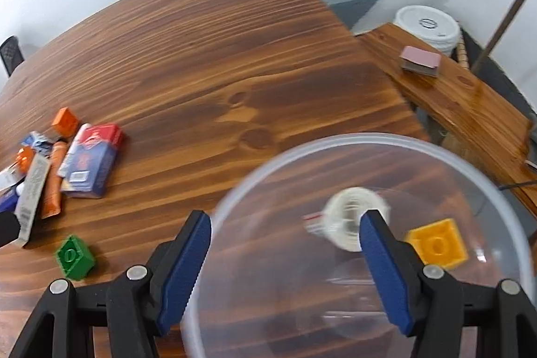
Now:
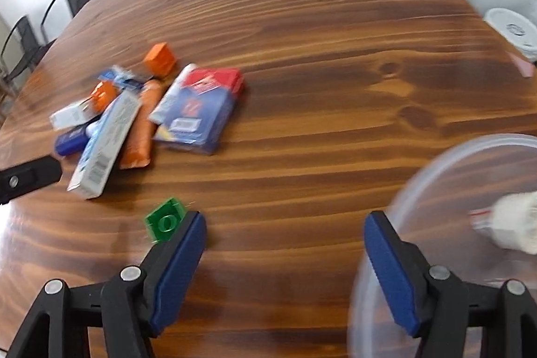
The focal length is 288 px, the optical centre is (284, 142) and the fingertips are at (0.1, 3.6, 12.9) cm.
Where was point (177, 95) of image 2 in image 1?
[75, 152]
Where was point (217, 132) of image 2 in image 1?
[102, 179]
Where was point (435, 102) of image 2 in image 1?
[277, 120]
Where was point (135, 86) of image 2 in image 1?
[47, 148]
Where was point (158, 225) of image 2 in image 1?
[64, 258]
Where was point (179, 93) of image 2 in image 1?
[76, 150]
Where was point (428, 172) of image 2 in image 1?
[240, 189]
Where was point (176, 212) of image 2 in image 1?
[74, 246]
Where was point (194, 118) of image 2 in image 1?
[84, 170]
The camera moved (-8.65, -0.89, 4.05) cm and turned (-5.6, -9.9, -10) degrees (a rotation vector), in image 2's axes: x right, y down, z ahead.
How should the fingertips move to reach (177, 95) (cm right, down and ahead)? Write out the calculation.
In image 1: (75, 152)
Lens distortion: too large to triangulate
Estimated depth ≈ 27.4 cm
Right of the camera ≈ -10.8 cm
Down from the camera ≈ -4.7 cm
Offset = (right, down, depth) - fingertips = (-10.8, -4.7, 27.4) - (0.1, 3.6, 12.9) = (-10.9, -8.3, 14.5) cm
Between the fingers? no
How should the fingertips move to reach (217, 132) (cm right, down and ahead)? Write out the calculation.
In image 1: (102, 179)
Lens distortion: too large to triangulate
Estimated depth ≈ 24.7 cm
Right of the camera ≈ -5.9 cm
Down from the camera ≈ -0.8 cm
Offset = (right, down, depth) - fingertips = (-5.9, -0.8, 24.7) - (0.1, 3.6, 12.9) = (-6.0, -4.4, 11.8) cm
Between the fingers? no
